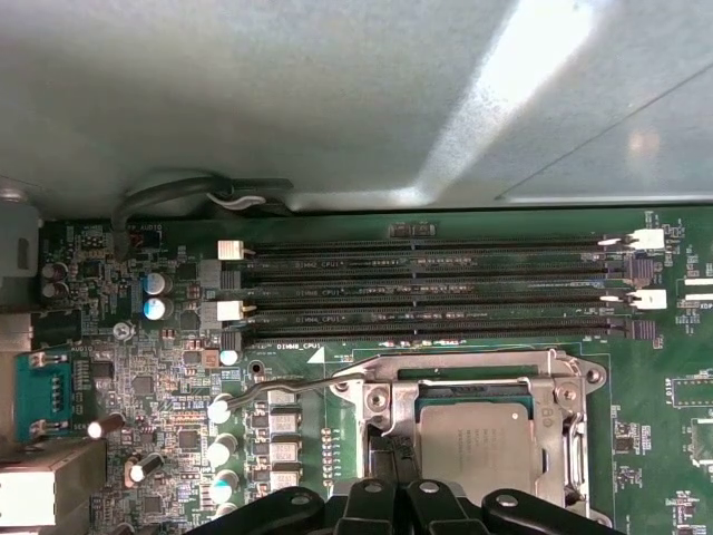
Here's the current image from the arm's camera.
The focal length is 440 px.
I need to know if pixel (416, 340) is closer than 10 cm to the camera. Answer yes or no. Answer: No
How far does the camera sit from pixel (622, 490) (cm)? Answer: Roughly 16 cm
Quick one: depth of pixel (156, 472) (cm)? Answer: Roughly 16 cm
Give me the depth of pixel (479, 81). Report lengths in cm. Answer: Roughly 7 cm
